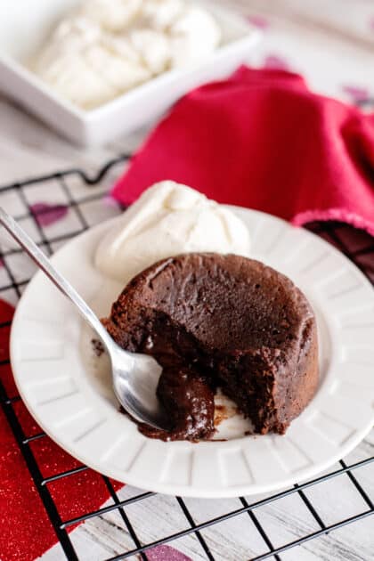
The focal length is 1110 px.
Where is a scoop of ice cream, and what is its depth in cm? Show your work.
Pixel: (169, 231)
Edges: (98, 247), (239, 218)
Span in pixels = sqrt((239 - 98)^2 + (247 - 218)^2) = 144 px
Real span ≈ 6.1 cm
Distance from the camera = focal length * real span / span in pixels = 1110 * 6.1 / 144 = 47.0 cm
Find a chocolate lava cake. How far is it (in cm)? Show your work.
Pixel: (220, 340)
Edges: (124, 290), (314, 390)
Span in pixels = sqrt((314 - 124)^2 + (390 - 290)^2) = 215 px
Real span ≈ 8.5 cm
Distance from the camera = focal length * real span / span in pixels = 1110 * 8.5 / 215 = 43.9 cm
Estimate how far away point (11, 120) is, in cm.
60.3
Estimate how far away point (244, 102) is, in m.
0.551
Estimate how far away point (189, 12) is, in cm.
60.0
